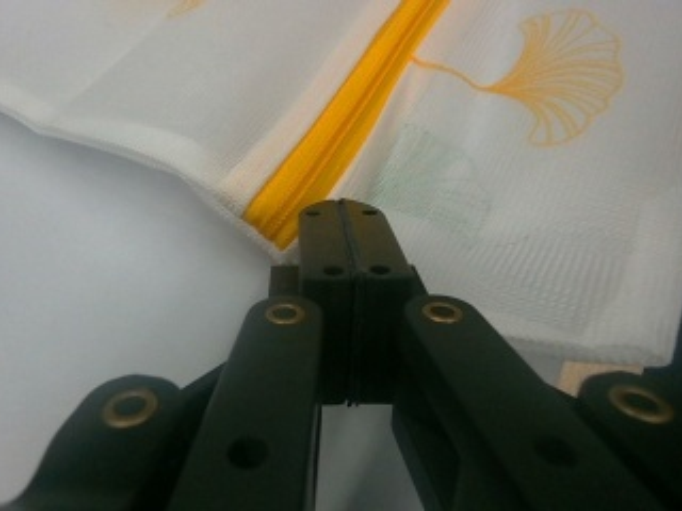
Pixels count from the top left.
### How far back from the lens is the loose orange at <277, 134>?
I can't find the loose orange in this picture.

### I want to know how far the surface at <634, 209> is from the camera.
Depth: 116 mm.

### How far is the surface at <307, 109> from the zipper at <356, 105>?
They're about 14 mm apart.

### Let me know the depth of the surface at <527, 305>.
About 94 mm from the camera.

